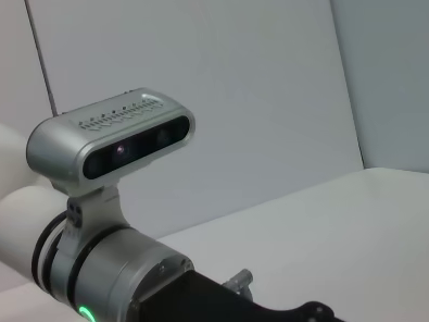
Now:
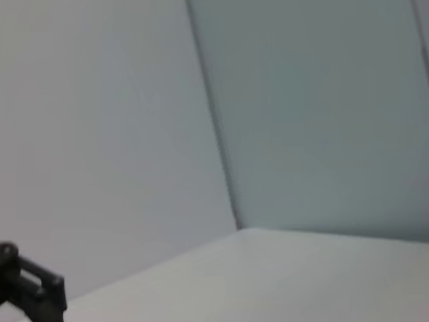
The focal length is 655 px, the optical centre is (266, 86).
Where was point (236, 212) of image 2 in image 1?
[363, 151]
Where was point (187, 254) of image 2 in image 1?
[314, 188]
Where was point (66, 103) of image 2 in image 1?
[202, 37]
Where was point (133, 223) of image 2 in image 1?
[262, 155]
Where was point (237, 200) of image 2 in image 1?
[364, 139]
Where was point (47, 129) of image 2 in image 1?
[184, 62]
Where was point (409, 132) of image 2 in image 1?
out of view
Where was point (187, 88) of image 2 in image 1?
[317, 25]
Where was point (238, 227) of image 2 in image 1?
[364, 164]
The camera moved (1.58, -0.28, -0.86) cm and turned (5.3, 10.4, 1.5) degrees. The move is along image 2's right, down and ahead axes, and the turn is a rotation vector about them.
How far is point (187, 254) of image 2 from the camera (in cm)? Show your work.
In image 1: (314, 188)
Lens distortion: small
Without the rotation = (314, 188) rotated by (-5.3, -10.4, -1.5) degrees = (198, 252)
Shift in x = 198 − 187 = 11 px
Pixels from centre = 198 − 266 = -68 px
Depth = (focal length × move right − pixels from centre × move ahead) ÷ shift = (655 × 1.58 − (-68) × (-0.86)) ÷ 11 = (1034.9 − 58.48) ÷ 11 = 976.42 ÷ 11 = 88.8 cm
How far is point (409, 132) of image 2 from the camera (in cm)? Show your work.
In image 1: out of view, so can't triangulate
Depth by eye ≈ 71.8 cm
